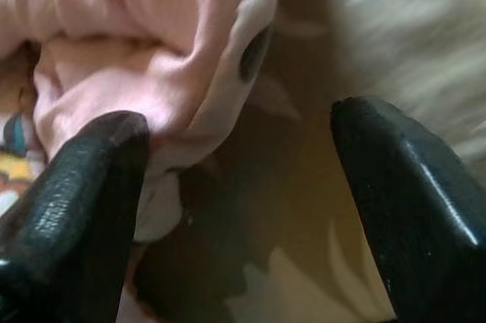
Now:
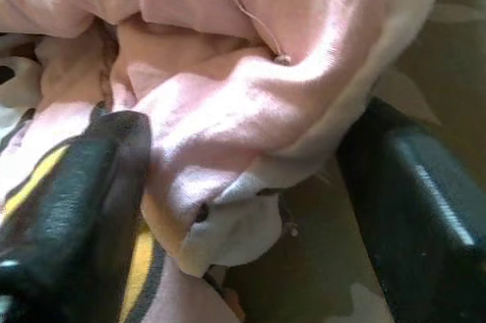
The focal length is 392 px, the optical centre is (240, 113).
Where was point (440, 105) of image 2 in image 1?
[299, 103]
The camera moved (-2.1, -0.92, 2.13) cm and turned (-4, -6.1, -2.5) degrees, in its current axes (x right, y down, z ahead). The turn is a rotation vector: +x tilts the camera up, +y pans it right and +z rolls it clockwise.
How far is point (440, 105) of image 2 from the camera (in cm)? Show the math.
In image 1: (299, 103)
Lens distortion: small
Corrected for the turn = (299, 103) rotated by (4, 6.1, 2.5) degrees = (344, 79)
Shift in x = 344 - 440 = -96 px
Pixels from centre = 344 - 240 = 104 px
Depth = (focal length * move right - pixels from centre * move ahead) / shift = (392 * (-2.1) - 104 * 2.13) / (-96) = (-823.2 - 221.52) / (-96) = -1044.72 / (-96) = 10.9 cm
